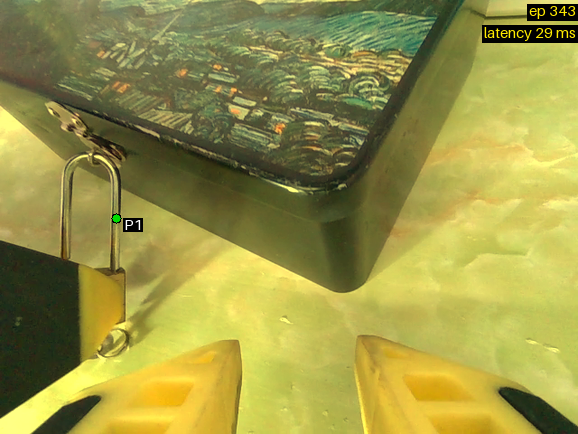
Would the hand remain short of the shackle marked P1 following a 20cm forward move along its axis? Nope.
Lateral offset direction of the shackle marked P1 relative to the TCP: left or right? Left.
